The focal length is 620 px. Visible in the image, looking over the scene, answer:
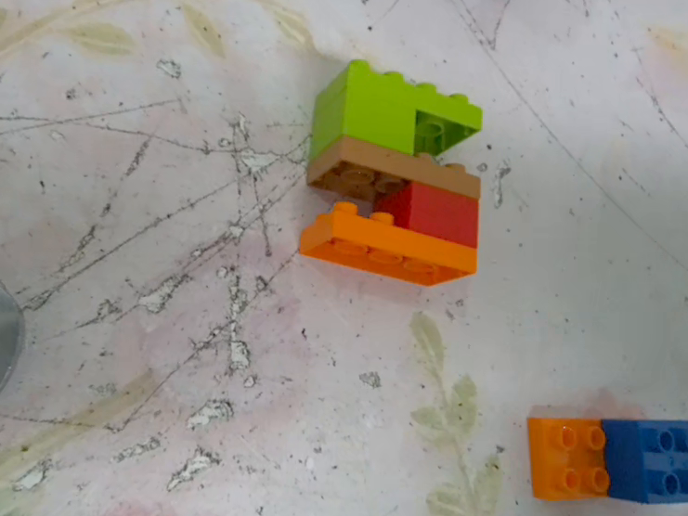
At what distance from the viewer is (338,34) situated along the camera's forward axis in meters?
0.287

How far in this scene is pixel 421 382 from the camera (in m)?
0.274

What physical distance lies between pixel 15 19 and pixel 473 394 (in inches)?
9.28

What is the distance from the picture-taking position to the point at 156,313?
22.4cm

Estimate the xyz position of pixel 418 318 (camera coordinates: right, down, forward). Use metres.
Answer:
(0.029, 0.025, 0.279)

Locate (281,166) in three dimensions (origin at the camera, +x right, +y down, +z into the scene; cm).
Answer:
(-2.8, -3.6, 26.1)

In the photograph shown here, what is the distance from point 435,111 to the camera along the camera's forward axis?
0.264m

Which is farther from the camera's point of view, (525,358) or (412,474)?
(525,358)

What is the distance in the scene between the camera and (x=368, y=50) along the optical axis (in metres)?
0.294

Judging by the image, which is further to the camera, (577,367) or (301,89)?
(577,367)

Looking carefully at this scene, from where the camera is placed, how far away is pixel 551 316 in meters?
0.315

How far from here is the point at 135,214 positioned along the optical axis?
22.7 centimetres

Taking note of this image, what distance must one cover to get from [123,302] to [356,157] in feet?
0.333

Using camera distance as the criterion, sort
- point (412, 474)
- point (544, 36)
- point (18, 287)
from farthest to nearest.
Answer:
point (544, 36), point (412, 474), point (18, 287)

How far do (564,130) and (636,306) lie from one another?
0.090 meters

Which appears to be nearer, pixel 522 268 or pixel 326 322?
pixel 326 322

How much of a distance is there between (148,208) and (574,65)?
242 millimetres

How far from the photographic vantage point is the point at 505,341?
299 mm

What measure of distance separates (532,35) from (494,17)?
2.4 centimetres

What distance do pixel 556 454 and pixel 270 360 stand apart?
133mm

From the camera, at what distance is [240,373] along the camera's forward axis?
0.775ft

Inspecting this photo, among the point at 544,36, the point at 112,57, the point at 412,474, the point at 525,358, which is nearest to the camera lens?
the point at 112,57

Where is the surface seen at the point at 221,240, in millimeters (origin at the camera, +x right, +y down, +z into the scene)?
(-49, -6, 242)
